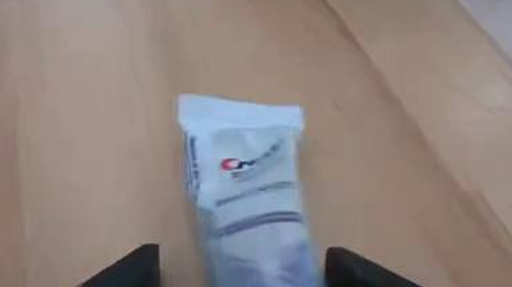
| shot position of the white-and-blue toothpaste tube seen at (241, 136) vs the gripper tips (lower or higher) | higher |
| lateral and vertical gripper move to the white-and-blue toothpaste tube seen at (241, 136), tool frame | left 3 mm and up 29 mm |
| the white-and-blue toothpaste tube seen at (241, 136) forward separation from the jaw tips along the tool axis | 11 mm |
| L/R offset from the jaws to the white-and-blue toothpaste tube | left 3 mm |
